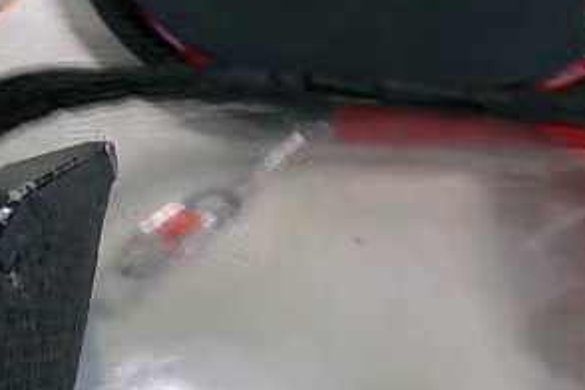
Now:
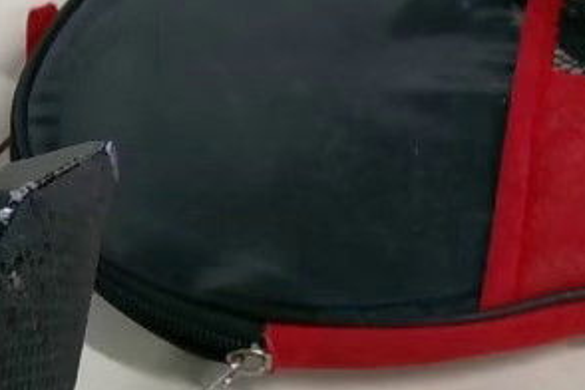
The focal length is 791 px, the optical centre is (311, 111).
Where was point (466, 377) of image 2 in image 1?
[517, 154]
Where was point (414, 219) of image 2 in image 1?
[467, 16]
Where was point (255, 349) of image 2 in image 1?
[325, 125]
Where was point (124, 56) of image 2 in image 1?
out of view
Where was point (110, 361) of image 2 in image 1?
[185, 136]
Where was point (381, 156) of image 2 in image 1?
out of view
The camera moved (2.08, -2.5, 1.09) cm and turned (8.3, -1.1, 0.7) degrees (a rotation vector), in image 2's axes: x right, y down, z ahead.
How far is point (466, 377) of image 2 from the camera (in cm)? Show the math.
Match in image 1: (517, 154)
Lens distortion: small
Without the rotation = (517, 154) rotated by (-8.3, 1.1, -0.7) degrees = (539, 268)
Shift in y = 268 - 377 = -109 px
Pixels from centre = 268 - 111 = 157 px
Depth = (focal length * move down - pixels from centre * move ahead) / shift = (791 * (-2.5) - 157 * 1.09) / (-109) = (-1977.5 - 171.13) / (-109) = -2148.63 / (-109) = 19.7 cm
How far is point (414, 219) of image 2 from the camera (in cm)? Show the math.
Match in image 1: (467, 16)
Lens distortion: small
Without the rotation = (467, 16) rotated by (-8.3, 1.1, -0.7) degrees = (481, 129)
Shift in y = 129 - 219 = -90 px
Pixels from centre = 129 - 111 = 18 px
Depth = (focal length * move down - pixels from centre * move ahead) / shift = (791 * (-2.5) - 18 * 1.09) / (-90) = (-1977.5 - 19.62) / (-90) = -1997.12 / (-90) = 22.2 cm
